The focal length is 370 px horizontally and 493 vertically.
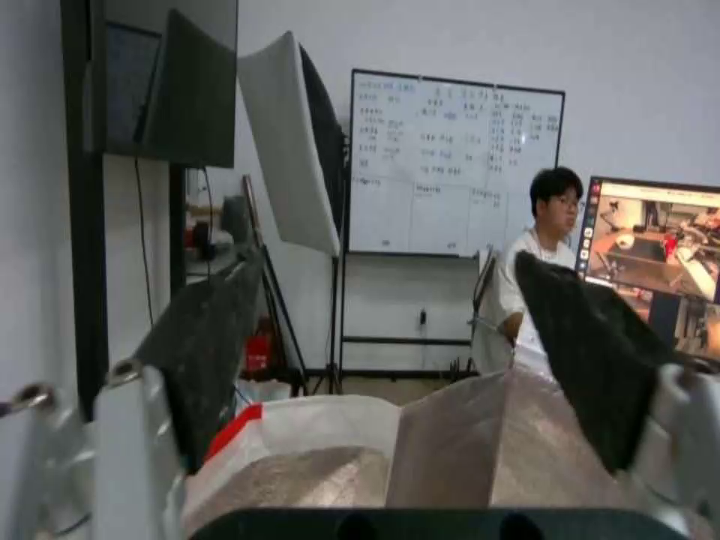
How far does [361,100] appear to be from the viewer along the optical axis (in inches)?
99.64

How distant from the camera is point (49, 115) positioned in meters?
0.701

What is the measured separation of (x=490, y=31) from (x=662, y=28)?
1.427m

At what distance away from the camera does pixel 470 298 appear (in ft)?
10.172

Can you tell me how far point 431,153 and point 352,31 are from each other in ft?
2.880

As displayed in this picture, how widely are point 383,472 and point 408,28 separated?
2.833 meters

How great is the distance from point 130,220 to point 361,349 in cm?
213.3

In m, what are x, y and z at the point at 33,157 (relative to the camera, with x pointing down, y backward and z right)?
(-0.158, -0.670, -0.602)

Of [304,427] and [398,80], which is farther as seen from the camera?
[398,80]

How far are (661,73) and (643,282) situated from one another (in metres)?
2.762

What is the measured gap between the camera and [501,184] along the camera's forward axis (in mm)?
2809

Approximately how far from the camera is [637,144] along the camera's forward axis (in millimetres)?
2985

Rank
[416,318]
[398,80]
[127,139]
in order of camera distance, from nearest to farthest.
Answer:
[127,139] → [398,80] → [416,318]

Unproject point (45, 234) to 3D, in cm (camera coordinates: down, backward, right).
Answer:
(-5.5, -70.6, -61.1)

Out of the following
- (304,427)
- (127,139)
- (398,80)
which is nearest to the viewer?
(304,427)

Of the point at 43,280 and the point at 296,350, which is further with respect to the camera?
the point at 296,350

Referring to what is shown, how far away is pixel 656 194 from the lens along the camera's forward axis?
1.067 metres

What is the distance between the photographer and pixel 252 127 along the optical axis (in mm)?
1756

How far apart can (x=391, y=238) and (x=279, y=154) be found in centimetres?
122.3

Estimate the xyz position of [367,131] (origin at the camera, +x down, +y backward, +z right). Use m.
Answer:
(-0.738, -2.573, 0.045)

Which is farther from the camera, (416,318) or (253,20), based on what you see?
(416,318)

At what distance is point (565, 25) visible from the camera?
2807mm

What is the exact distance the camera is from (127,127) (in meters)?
0.611
